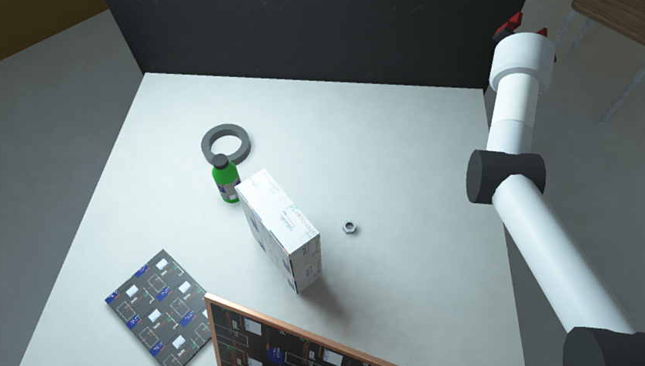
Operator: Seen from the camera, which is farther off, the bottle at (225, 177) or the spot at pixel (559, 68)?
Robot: spot at pixel (559, 68)
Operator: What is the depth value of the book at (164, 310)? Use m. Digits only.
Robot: 0.773
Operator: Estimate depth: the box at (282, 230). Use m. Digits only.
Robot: 0.656
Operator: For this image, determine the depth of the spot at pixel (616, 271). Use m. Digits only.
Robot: 1.683
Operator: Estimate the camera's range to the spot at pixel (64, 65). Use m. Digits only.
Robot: 2.369
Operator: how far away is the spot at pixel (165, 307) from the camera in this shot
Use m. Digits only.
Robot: 0.777
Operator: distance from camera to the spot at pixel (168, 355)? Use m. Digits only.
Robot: 0.732
